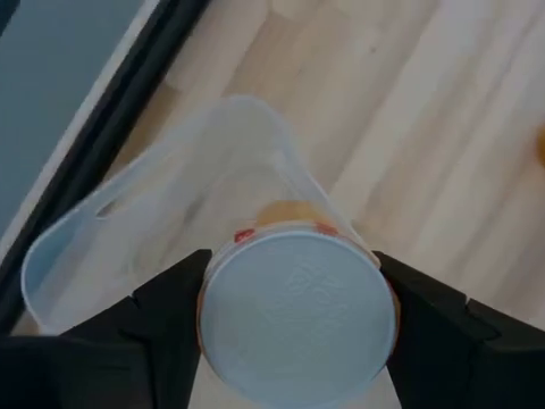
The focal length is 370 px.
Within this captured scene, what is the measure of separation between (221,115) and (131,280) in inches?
4.72

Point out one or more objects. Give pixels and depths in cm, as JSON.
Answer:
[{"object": "medicine bottle", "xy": [298, 312], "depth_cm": 8.0}]

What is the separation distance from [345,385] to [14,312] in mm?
238

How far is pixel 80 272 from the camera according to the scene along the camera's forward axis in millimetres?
233

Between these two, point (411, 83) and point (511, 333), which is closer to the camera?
point (511, 333)

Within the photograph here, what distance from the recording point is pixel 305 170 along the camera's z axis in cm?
22.8

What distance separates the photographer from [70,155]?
0.740ft

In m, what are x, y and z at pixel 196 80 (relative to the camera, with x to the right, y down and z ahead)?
(-0.049, -0.080, 0.235)

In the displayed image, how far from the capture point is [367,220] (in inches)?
8.82

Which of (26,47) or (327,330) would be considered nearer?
(327,330)

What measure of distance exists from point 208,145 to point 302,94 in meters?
0.067

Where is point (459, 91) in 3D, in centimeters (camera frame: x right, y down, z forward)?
(11.2, -6.8, 22.5)

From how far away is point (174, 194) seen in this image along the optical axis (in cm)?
23.2

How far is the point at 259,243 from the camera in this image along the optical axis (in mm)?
79

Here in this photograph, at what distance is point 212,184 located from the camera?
0.231m

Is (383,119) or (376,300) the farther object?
(383,119)

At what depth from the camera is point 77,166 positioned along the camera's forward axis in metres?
0.227

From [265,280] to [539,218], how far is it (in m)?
0.209
